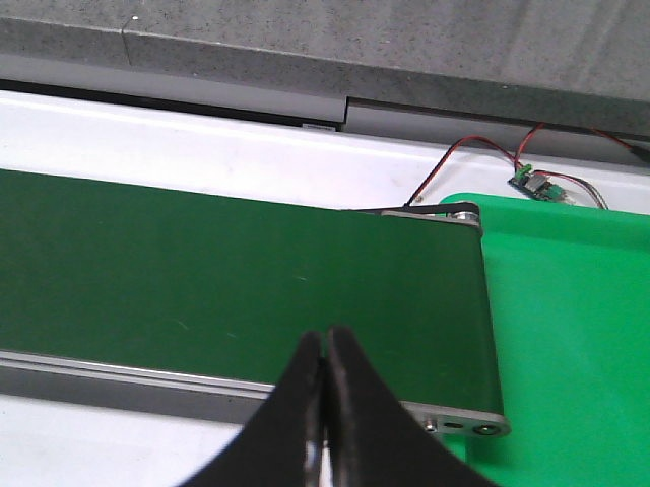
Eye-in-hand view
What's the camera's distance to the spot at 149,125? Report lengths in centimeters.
54.5 centimeters.
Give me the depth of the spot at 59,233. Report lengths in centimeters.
35.5 centimeters.
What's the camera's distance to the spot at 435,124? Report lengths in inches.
21.5 inches.
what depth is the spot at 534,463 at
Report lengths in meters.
0.339 meters.
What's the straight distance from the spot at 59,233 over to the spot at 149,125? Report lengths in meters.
0.224 meters.
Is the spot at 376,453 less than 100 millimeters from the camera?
Yes.
